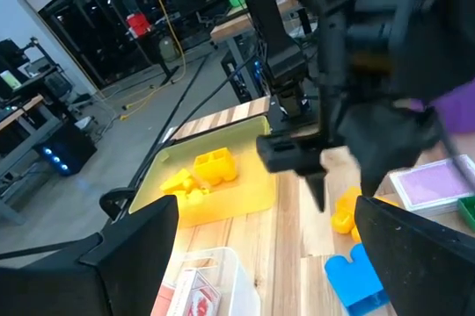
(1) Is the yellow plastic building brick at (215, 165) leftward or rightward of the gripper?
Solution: Left, no doubt.
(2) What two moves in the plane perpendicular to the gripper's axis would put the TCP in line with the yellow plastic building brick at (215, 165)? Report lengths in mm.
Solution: The gripper should go 62 millimetres left and 130 millimetres down.
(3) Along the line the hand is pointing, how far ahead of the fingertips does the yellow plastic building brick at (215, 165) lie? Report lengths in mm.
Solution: Something like 388 millimetres.
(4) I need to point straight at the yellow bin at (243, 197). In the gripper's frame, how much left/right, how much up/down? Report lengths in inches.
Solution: In the end effector's frame, pointing the fingers straight at the yellow bin at (243, 197) calls for a shift of 0.5 inches left and 5.7 inches down.
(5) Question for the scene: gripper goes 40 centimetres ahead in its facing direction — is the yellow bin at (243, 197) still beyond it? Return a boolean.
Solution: false
